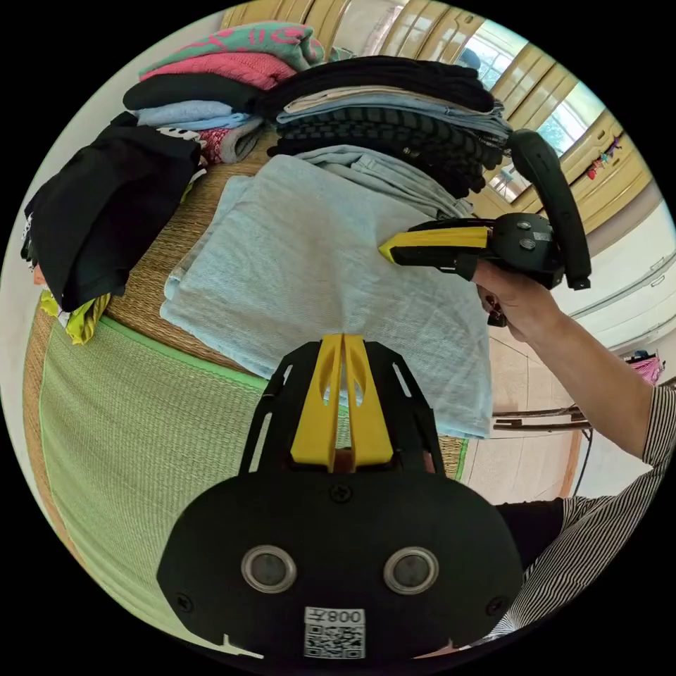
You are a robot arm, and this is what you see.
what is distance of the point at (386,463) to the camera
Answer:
Approx. 6.2 cm
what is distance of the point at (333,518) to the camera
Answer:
Approx. 4.2 cm
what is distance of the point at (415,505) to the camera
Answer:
Approx. 4.3 cm
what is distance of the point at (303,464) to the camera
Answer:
Approx. 6.2 cm
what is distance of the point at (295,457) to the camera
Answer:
Approx. 6.2 cm
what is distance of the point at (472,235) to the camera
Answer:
Approx. 13.1 cm
